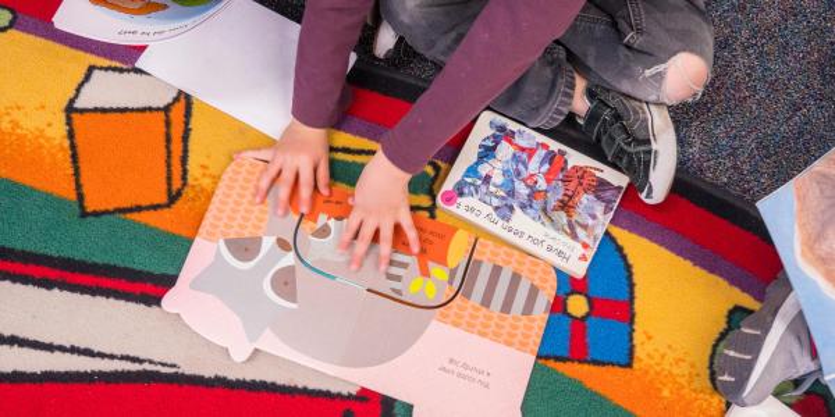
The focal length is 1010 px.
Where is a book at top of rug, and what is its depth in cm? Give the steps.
Position in the image: (533, 192)
Edge pixels: (458, 156), (606, 227)
Apparent size = sqrt((606 - 458)^2 + (227 - 156)^2) = 164 px
Physical size: about 18.7 cm
Distance from the camera = focal length * physical size / apparent size = 1010 * 18.7 / 164 = 115.2 cm
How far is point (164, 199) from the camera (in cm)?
111.3
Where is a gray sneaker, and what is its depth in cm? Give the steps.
Position in the image: (766, 349)
Edge pixels: (732, 402), (798, 300)
Apparent size = sqrt((798 - 732)^2 + (402 - 300)^2) = 121 px
Physical size: about 12.7 cm
Distance from the camera = focal length * physical size / apparent size = 1010 * 12.7 / 121 = 106.0 cm
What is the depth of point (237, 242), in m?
1.09
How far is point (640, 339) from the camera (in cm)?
110.9
